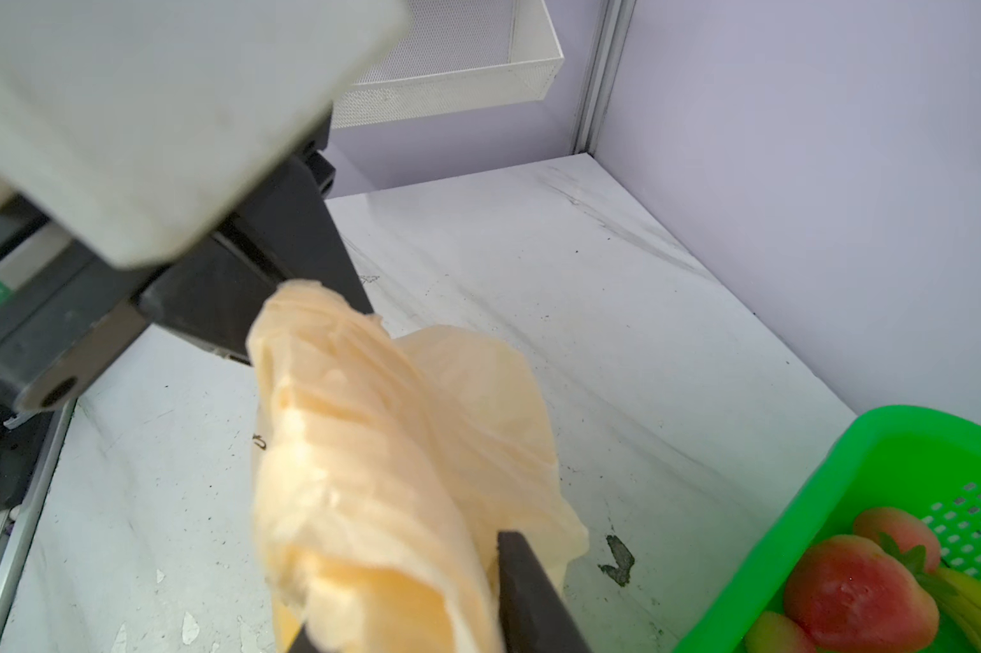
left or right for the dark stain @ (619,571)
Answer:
right
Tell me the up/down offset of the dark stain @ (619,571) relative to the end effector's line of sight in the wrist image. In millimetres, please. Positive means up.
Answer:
-215
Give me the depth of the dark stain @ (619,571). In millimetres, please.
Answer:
316
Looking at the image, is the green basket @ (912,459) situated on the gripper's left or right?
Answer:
right
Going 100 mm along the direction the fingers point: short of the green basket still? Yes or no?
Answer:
yes
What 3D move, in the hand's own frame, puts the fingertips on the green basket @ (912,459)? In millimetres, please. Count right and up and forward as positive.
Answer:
331, -129, 154
